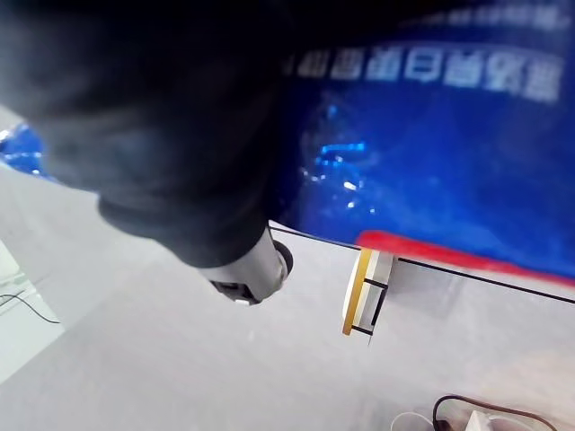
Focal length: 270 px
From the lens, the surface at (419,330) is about 510 mm away.
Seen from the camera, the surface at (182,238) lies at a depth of 67 mm.
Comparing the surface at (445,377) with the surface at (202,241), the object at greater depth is the surface at (445,377).
